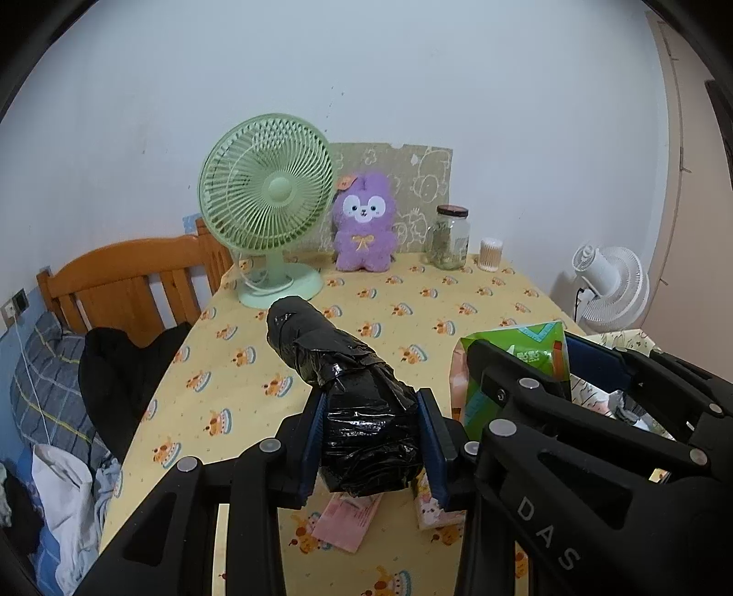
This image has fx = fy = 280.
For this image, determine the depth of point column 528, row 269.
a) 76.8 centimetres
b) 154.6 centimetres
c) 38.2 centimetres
a)
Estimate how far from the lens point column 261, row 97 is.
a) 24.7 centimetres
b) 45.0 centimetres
b)
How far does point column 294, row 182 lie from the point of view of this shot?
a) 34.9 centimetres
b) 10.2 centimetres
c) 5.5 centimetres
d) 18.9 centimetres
a)
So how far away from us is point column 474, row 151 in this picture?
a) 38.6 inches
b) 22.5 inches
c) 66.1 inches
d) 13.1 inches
b)
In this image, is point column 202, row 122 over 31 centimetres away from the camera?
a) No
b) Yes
b)
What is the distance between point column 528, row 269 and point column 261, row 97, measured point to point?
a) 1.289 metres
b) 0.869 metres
b)
